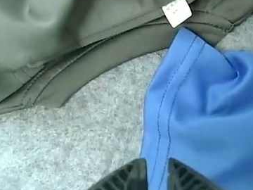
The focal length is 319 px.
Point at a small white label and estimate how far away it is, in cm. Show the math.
Position in the image: (176, 11)
Edge pixels: (166, 18), (189, 6)
Span in pixels = √((189 - 166)² + (18 - 6)²) = 26 px
Real span ≈ 1.4 cm
Distance = focal length · real span / span in pixels = 319 · 1.4 / 26 = 17.2 cm
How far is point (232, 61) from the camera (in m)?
0.19
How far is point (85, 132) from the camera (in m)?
0.20
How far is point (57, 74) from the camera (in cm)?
19.2
